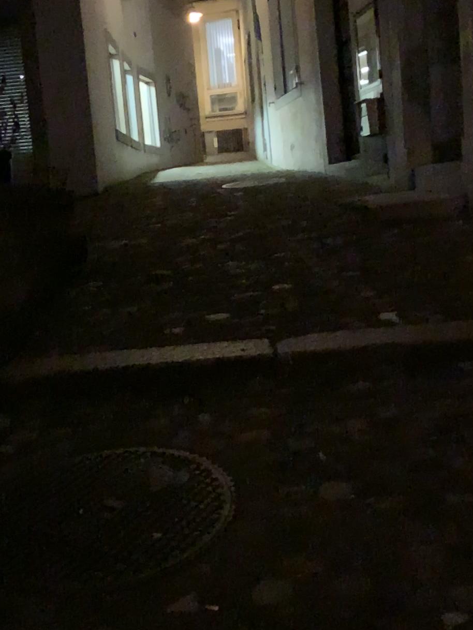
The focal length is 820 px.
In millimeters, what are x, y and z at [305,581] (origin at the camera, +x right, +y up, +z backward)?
(162, -624, -1959)

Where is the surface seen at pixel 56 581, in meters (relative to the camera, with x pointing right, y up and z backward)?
(-0.43, -0.63, -2.03)

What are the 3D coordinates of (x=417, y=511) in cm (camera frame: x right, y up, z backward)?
(49, -53, -221)

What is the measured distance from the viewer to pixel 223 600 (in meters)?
1.91

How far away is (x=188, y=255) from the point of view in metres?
4.70

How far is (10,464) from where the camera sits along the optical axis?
2601mm

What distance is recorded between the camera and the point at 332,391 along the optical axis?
2948 mm

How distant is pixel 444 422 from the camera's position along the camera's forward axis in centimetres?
268

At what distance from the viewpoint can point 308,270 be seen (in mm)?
4327

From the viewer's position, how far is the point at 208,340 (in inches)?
135

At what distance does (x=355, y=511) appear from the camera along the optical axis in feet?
7.31

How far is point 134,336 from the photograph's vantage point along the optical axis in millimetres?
3500
